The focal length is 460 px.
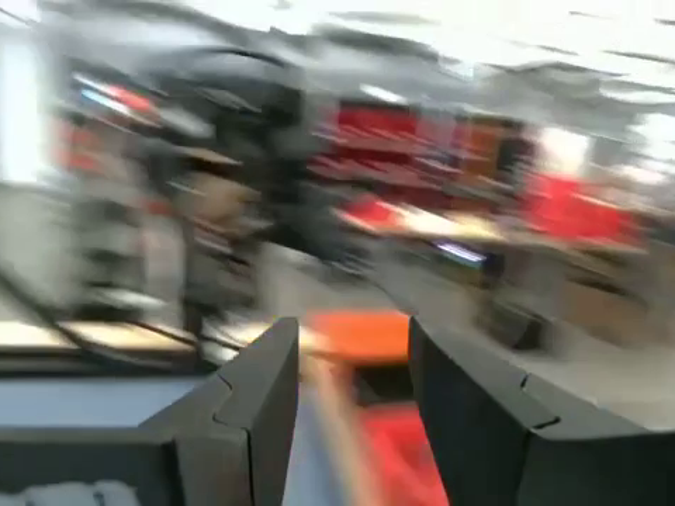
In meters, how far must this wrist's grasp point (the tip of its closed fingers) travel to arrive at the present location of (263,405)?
0.048

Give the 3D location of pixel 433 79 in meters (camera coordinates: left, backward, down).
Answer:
(-0.837, -4.061, -1.527)

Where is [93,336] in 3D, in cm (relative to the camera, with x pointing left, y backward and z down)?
(39.1, -69.9, 13.4)

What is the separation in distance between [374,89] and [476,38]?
995 mm

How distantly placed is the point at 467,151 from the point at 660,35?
6.638ft

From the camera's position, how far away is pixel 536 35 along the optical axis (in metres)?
4.077

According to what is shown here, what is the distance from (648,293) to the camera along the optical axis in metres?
3.092

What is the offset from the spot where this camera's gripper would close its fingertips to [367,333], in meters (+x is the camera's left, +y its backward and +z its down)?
(-0.036, -0.511, 0.091)

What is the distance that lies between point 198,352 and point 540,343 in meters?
2.648

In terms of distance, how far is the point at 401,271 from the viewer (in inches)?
146.70

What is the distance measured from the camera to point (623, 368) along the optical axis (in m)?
2.708

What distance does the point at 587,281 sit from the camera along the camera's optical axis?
3247mm

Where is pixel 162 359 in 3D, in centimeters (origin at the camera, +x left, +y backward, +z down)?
(26.1, -65.8, 15.8)

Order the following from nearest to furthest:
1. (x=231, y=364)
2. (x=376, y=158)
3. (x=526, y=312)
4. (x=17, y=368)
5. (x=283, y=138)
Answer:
(x=231, y=364), (x=283, y=138), (x=17, y=368), (x=526, y=312), (x=376, y=158)

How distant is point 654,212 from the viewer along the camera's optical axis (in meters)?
2.936

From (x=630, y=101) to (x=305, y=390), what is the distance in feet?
15.510

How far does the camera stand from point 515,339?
277.5cm

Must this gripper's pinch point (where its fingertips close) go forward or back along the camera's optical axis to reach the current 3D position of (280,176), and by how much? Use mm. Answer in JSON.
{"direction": "forward", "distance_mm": 396}

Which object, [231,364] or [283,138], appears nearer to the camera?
[231,364]

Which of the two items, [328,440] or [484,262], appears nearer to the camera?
[328,440]

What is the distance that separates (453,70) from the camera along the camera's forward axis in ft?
13.254

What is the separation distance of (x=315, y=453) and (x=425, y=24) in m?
4.122

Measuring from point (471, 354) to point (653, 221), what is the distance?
3.483 meters

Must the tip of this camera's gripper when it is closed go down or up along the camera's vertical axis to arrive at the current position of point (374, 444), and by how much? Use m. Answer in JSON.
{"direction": "down", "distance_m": 0.163}

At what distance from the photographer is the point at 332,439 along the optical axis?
0.518 m

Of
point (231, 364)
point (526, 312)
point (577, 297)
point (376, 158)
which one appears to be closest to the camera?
point (231, 364)

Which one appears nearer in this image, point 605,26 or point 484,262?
point 484,262
